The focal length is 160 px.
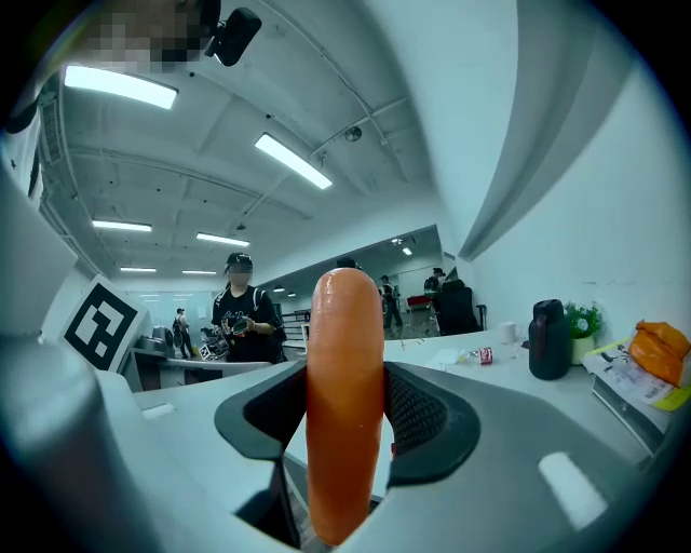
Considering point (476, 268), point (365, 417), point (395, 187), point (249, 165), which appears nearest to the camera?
point (365, 417)

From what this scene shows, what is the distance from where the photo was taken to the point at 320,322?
9.5 centimetres

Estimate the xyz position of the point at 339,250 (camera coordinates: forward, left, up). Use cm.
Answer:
(334.4, 13.1, 58.1)

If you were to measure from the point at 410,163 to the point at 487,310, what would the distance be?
2349 mm

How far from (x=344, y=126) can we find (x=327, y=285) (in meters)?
2.31

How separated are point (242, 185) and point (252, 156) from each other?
0.68m

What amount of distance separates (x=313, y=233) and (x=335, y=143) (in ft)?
6.96

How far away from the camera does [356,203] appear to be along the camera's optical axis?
315.5 cm

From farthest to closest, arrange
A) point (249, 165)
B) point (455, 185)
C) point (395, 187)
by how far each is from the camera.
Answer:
1. point (395, 187)
2. point (249, 165)
3. point (455, 185)

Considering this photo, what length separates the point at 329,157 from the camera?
205.1cm

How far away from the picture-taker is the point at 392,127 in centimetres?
154.2

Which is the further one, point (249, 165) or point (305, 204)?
point (305, 204)

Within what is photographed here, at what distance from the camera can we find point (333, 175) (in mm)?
2483

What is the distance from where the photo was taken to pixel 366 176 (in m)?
2.59

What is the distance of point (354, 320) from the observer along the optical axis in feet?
0.30

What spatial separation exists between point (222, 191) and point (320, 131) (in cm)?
213.1

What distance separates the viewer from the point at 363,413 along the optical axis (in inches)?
2.94

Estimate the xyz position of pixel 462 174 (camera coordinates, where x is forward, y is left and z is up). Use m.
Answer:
(0.843, -0.775, 0.689)

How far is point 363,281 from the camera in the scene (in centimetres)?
10.0

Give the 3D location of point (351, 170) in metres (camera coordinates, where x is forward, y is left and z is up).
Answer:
(2.328, -0.088, 1.719)

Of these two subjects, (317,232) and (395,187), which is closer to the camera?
(395,187)

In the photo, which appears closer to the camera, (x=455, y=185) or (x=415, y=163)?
(x=455, y=185)

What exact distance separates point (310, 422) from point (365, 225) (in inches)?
125.65
